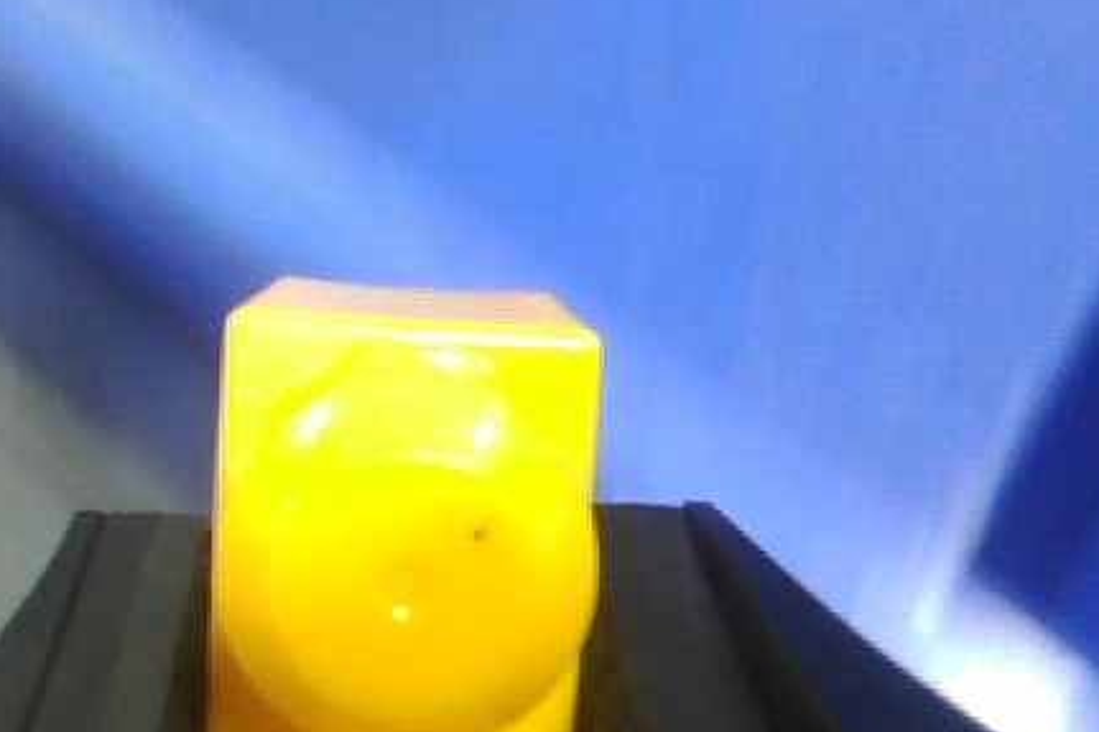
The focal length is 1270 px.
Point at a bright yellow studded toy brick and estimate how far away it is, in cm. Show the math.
Position in the image: (406, 536)
Edges: (211, 597), (591, 613)
Size in the image = √((591 − 211)² + (613 − 597)²) = 380 px
True size ≈ 2.8 cm
Distance = focal length × true size ÷ size in the image = 1270 × 2.8 ÷ 380 = 9.4 cm
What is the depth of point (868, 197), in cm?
35.3
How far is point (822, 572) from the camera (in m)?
0.175
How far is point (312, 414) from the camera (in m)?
0.093
